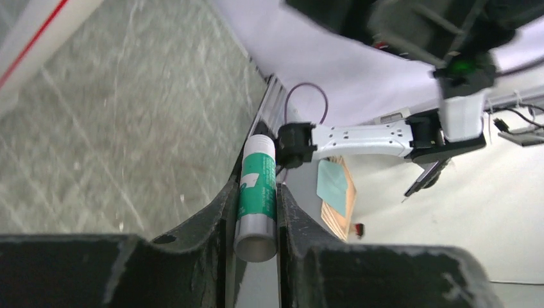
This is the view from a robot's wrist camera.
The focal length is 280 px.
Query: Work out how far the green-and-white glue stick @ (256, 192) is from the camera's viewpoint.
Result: 5.0 in
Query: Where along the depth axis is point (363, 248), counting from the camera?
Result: 1.3 in
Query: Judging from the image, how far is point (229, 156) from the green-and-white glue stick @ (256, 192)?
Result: 18.0 in
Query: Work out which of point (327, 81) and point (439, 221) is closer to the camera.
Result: Point (327, 81)
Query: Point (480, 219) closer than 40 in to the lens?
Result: No
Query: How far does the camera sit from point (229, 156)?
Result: 22.7 in
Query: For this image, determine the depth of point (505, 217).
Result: 55.8 in
